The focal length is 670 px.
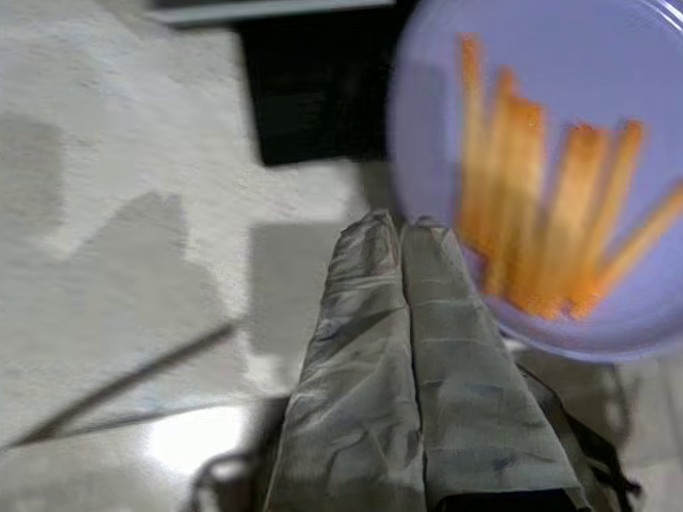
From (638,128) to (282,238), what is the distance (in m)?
0.186

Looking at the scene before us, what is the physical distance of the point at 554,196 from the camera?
0.327 metres

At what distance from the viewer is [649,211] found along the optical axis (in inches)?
13.08

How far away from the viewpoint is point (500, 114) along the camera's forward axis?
326 mm

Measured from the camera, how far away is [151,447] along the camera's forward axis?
3.702ft

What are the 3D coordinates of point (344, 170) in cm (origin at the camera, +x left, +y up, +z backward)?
(-0.1, 4.1, -32.3)

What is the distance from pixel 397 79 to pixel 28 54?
170 mm

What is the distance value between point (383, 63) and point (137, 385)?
0.193 metres

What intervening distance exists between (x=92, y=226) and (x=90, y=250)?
0.037 ft

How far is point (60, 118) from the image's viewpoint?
0.995 ft

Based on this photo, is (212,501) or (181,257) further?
(212,501)

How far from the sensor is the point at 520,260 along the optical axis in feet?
1.051

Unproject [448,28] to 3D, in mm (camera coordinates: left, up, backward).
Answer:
(-50, 107, -316)

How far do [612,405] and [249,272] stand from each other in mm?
1183

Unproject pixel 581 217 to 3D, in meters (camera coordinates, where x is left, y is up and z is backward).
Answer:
(-0.117, 0.019, -0.326)

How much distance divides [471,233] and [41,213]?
199 millimetres

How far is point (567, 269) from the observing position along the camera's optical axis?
0.323 metres

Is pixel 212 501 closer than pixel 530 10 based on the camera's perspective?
No

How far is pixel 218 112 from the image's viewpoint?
317mm

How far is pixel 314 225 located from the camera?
0.317 meters

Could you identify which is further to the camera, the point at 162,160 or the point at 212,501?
the point at 212,501
